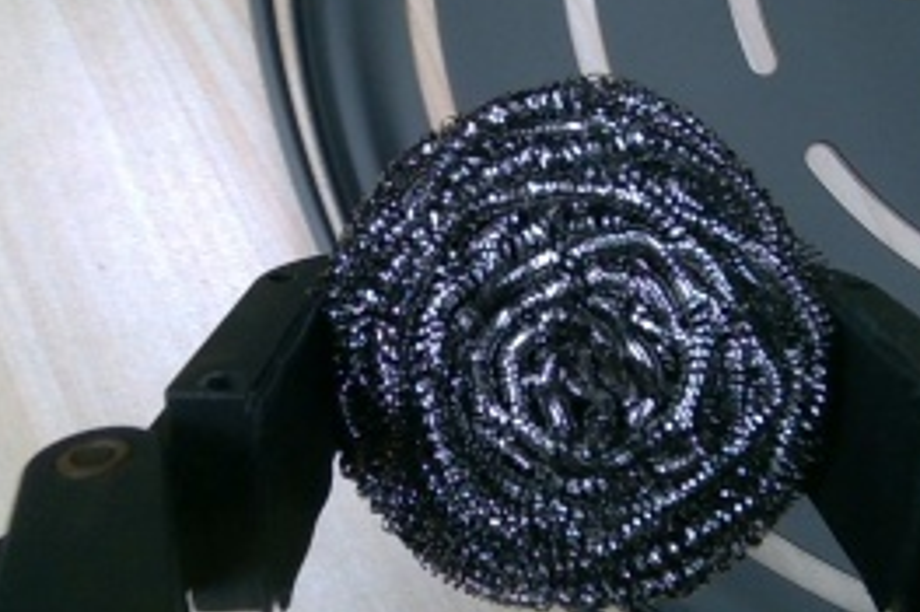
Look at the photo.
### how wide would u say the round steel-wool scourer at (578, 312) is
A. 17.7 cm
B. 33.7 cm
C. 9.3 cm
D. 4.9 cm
D.

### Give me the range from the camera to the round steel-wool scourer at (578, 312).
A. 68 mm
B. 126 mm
A.

